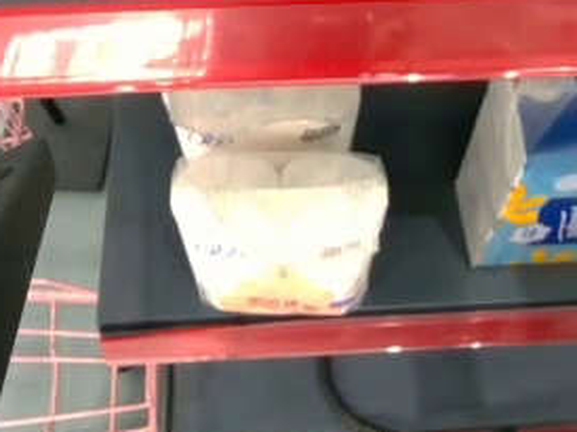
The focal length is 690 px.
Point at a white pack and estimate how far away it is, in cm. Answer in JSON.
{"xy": [281, 216], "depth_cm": 51.2}
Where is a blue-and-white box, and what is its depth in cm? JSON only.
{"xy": [548, 121], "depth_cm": 48.6}
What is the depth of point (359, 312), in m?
0.640
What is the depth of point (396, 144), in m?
0.708
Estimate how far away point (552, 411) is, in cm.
99.5
